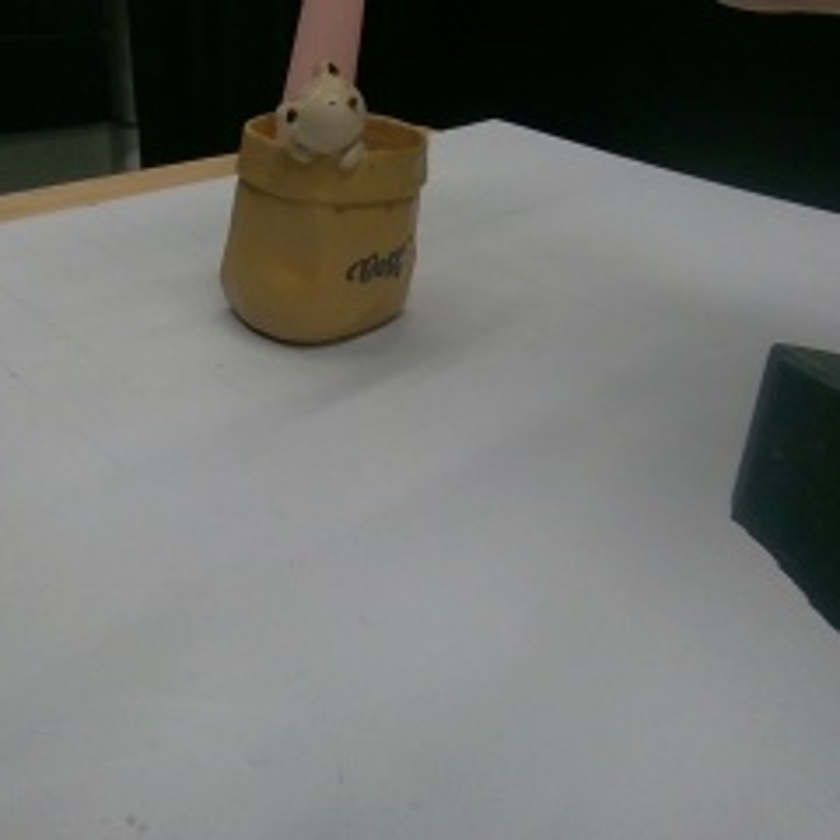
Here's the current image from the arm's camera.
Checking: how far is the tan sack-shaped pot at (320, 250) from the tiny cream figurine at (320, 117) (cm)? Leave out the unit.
5.1

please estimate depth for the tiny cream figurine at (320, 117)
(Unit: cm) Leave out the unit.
26.0

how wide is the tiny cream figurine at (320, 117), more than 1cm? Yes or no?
yes

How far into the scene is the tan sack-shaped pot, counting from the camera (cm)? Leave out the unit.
29.3

